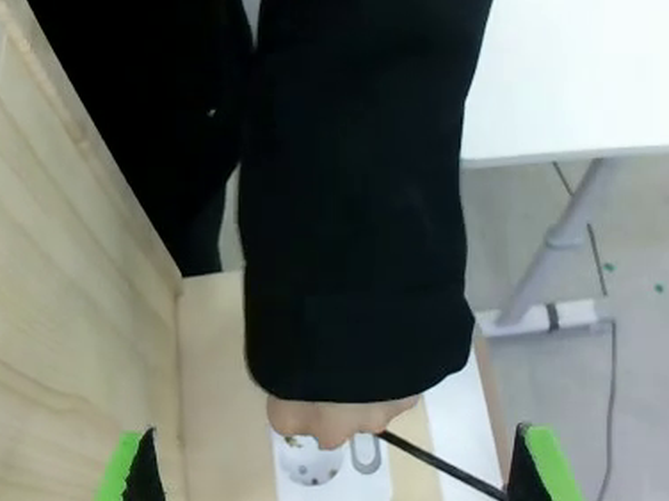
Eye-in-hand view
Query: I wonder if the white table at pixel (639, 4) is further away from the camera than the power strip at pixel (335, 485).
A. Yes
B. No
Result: A
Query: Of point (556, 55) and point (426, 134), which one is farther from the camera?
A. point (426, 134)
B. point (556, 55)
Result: B
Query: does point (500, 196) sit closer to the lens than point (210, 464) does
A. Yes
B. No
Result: B
